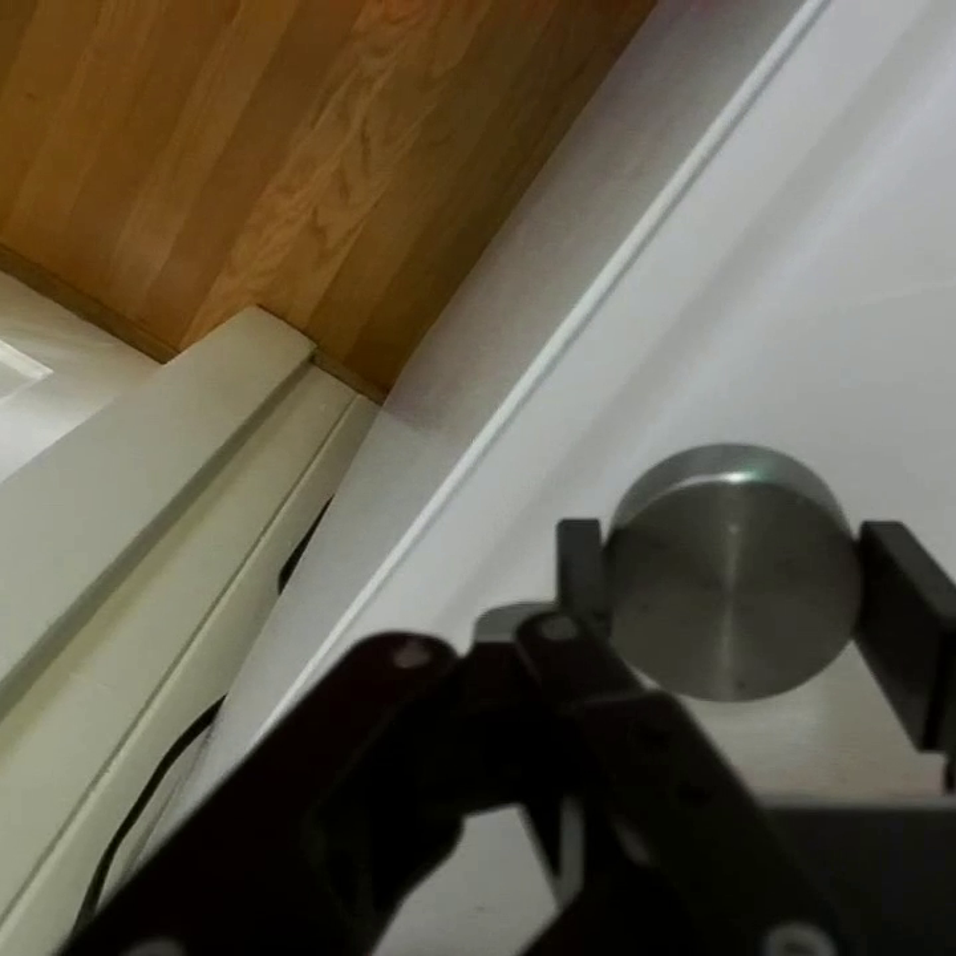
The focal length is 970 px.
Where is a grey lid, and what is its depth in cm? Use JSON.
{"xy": [734, 611], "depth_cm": 16.4}
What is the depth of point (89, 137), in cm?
104.9
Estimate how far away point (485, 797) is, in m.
0.120
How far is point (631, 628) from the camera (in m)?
0.168
